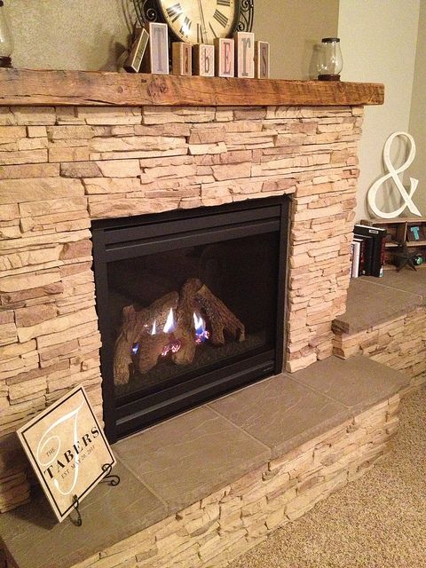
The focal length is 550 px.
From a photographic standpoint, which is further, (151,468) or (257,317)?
(257,317)

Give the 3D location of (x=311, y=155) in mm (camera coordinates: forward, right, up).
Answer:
(2029, 364, 476)

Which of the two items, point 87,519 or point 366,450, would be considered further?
point 366,450

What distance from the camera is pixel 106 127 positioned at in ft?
4.83

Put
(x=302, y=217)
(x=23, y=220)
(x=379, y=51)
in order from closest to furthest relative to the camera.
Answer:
(x=23, y=220) < (x=302, y=217) < (x=379, y=51)

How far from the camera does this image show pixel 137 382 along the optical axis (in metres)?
1.89

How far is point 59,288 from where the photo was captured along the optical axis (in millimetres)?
1501

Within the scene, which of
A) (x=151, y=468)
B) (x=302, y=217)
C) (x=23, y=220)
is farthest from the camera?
(x=302, y=217)

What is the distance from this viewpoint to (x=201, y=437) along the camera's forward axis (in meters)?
1.80

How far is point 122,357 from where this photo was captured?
1891mm

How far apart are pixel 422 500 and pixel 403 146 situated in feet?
6.64

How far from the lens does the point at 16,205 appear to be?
137cm

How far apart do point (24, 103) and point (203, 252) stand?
0.89 meters

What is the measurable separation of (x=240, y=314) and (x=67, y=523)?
1042 mm

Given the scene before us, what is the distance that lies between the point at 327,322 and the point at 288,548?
2.97ft

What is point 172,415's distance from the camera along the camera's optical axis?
6.26 ft

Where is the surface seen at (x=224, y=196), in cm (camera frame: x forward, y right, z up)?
(181, 4, 29)

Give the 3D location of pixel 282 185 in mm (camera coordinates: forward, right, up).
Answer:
(1978, 252, 355)

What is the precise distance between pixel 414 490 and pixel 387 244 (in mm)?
1416

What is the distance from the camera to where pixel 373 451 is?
217 cm

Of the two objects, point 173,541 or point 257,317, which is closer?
point 173,541

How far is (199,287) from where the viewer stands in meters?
2.06

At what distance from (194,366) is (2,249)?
2.88 ft
